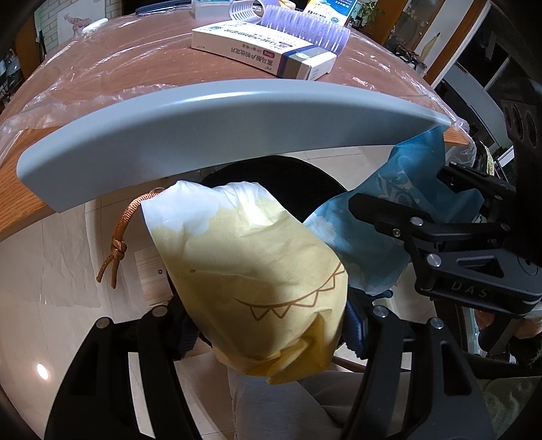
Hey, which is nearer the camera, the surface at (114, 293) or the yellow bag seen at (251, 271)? yellow bag seen at (251, 271)
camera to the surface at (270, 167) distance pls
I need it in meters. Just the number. 0.252
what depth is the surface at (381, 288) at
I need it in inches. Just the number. 4.9
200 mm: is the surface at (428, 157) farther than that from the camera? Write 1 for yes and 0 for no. 0
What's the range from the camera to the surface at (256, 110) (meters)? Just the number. 0.066
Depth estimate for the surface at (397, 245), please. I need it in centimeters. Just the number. 11.4
